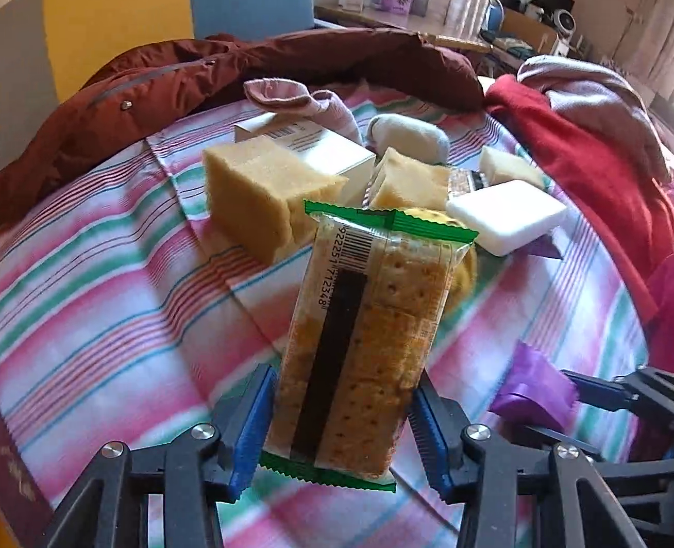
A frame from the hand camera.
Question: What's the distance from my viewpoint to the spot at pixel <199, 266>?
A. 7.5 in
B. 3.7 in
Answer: A

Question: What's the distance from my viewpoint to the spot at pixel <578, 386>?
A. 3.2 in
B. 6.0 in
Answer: B

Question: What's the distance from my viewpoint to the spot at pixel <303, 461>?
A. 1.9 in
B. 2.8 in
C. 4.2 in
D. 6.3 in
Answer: C

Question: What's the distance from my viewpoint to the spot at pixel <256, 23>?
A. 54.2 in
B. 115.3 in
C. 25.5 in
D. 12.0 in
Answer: C

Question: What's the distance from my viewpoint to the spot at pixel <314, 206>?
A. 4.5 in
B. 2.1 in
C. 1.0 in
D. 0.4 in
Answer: A

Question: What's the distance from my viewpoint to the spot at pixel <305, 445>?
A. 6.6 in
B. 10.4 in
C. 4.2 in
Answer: C

